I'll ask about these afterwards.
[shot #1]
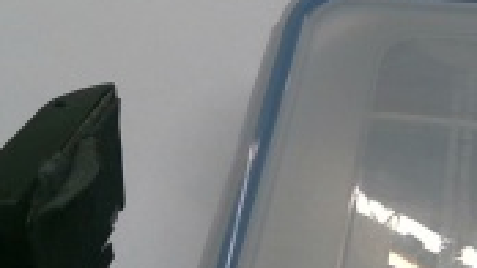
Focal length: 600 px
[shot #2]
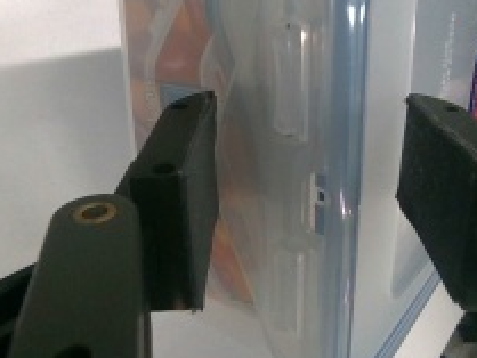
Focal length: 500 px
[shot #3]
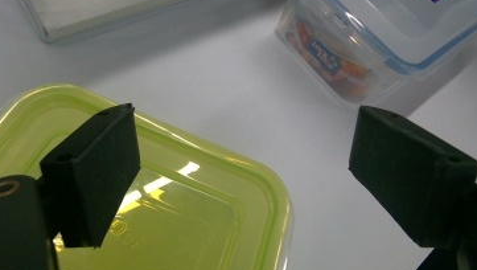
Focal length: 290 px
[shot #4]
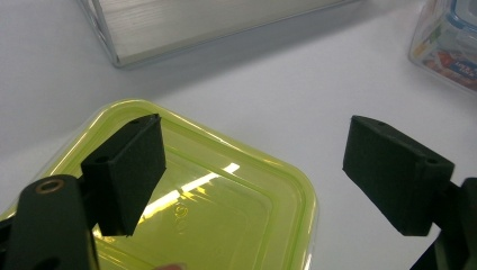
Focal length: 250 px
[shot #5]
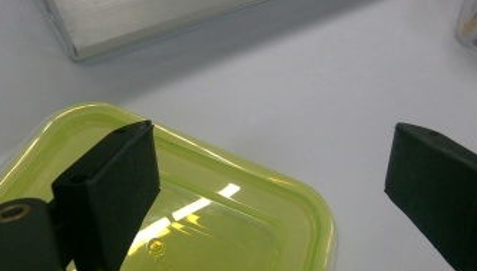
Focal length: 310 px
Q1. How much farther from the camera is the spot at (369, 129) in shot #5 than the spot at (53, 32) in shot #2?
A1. 84 millimeters

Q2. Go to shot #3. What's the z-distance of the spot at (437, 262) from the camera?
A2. 208 millimeters

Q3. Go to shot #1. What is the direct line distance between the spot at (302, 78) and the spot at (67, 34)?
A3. 112 millimeters

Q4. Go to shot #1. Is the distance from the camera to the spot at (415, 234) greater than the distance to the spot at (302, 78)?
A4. no

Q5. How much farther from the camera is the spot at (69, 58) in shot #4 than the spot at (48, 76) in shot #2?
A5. 73 millimeters

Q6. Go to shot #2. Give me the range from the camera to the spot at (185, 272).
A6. 89 millimeters

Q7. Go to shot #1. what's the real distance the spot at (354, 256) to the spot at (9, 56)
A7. 176 millimeters

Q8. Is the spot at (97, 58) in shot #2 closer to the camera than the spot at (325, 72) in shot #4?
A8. yes

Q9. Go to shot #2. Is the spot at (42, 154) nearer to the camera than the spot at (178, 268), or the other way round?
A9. the spot at (178, 268)

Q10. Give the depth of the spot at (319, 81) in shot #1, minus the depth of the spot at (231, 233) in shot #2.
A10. 94 millimeters

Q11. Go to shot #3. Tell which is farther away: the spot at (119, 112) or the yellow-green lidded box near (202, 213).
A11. the yellow-green lidded box near (202, 213)

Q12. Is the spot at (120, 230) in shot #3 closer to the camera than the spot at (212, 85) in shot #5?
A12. yes

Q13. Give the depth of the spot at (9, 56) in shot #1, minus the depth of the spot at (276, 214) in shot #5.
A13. 119 millimeters

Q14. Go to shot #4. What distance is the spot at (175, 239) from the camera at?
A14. 171 millimeters

